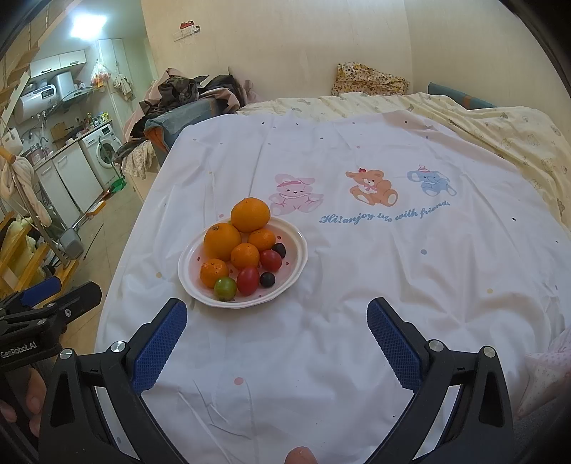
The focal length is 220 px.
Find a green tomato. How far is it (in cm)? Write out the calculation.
Location: (225, 288)
Endpoints: (213, 286), (236, 291)
Size in the image = sqrt((236 - 213)^2 + (291 - 286)^2) = 24 px
True size: about 3.1 cm
Depth = focal length * true size / size in the image = 220 * 3.1 / 24 = 28.4 cm
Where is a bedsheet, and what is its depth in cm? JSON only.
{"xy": [374, 271], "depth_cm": 28.1}
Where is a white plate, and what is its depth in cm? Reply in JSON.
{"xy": [296, 264], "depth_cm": 30.7}
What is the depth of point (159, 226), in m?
0.39
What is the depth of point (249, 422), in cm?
15.6
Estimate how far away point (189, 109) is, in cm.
63.1
